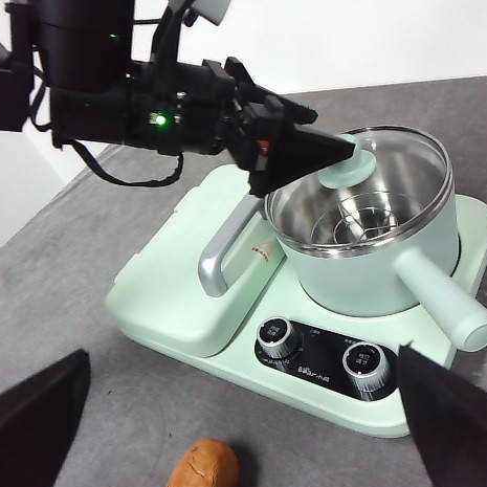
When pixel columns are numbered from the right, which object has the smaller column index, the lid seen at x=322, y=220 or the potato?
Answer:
The lid.
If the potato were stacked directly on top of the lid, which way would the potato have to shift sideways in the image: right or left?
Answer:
Right.
